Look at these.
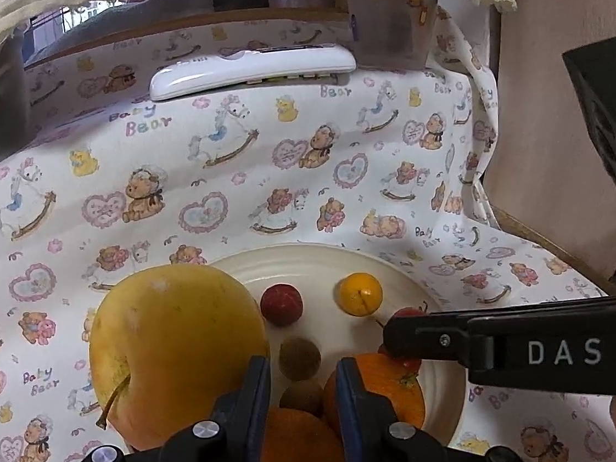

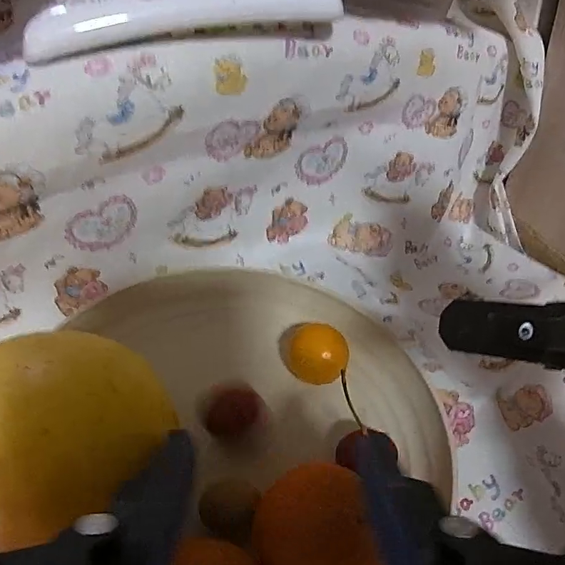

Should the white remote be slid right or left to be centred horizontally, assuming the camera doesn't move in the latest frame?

right

